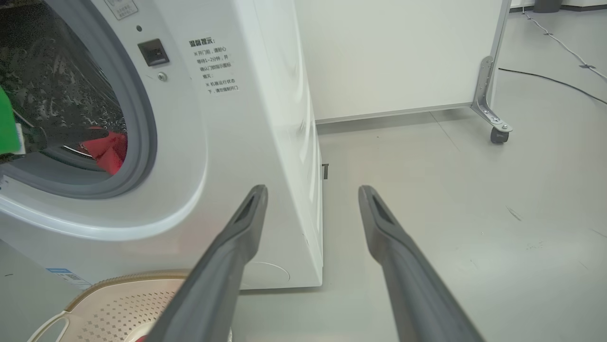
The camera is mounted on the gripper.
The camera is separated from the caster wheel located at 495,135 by 73 cm.
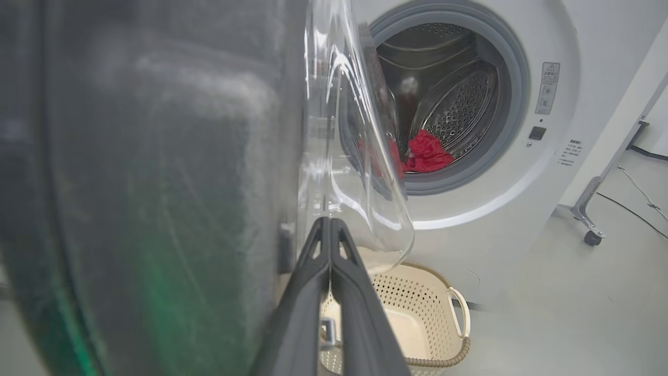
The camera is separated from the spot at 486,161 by 46 cm.
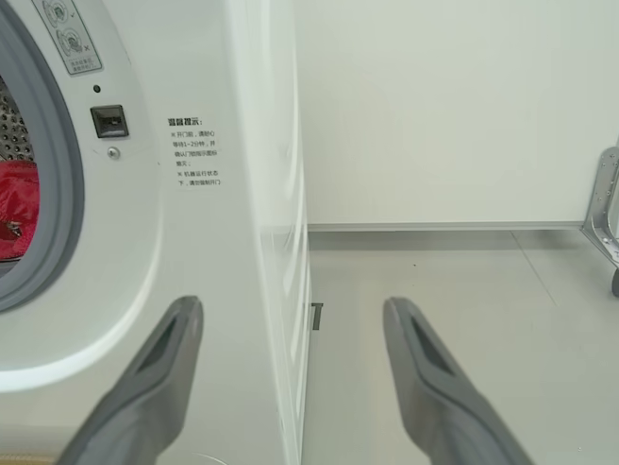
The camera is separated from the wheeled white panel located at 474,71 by 86 cm.
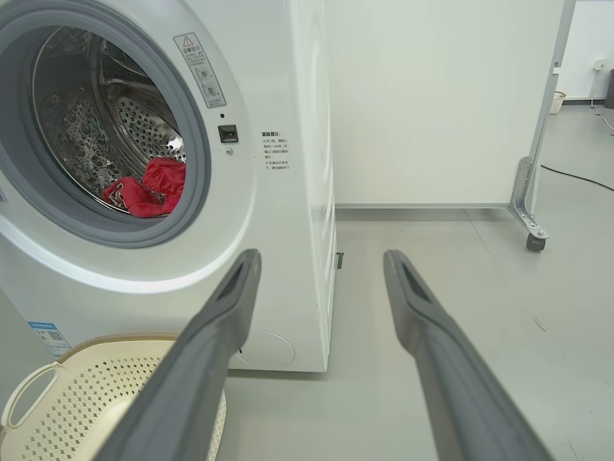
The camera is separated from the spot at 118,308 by 53 cm.
